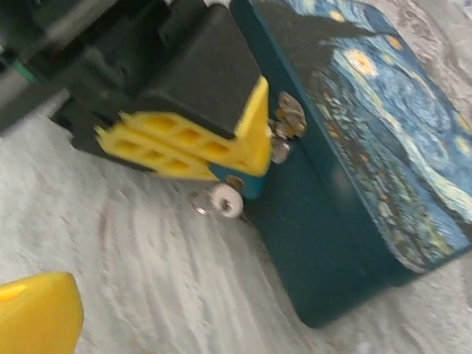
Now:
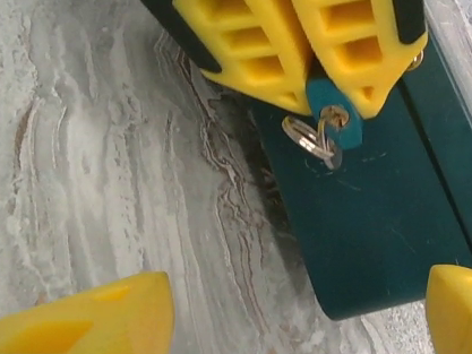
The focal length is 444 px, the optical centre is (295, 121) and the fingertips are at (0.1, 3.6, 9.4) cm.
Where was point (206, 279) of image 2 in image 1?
[255, 312]
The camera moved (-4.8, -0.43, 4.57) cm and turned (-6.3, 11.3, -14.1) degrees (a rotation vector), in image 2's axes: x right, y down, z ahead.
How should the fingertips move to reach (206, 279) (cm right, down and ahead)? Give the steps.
Match in image 1: (255, 312)
Lens distortion: small
With the camera's turn undone = (255, 312) rotated by (6.3, -11.3, 14.1) degrees = (127, 238)
Parallax in x = 127 - 206 = -79 px
Pixels from centre = 127 - 295 = -168 px
Depth = (focal length * move right - pixels from centre * move ahead) / parallax = (444 * (-4.8) - (-168) * 4.57) / (-79) = (-2131.2 - (-767.76)) / (-79) = -1363.44 / (-79) = 17.3 cm
Right of the camera = (x - centre x) * depth / focal length = (206 - 295) * 17.3 / 444 = -3.5 cm
Down from the camera = (y - centre y) * depth / focal length = (279 - 121) * 17.3 / 444 = 6.2 cm
Offset = (right, down, depth) - fingertips = (-3.5, 6.2, 17.3) - (0.1, 3.6, 9.4) = (-3.6, 2.6, 7.9) cm
Between the fingers? no
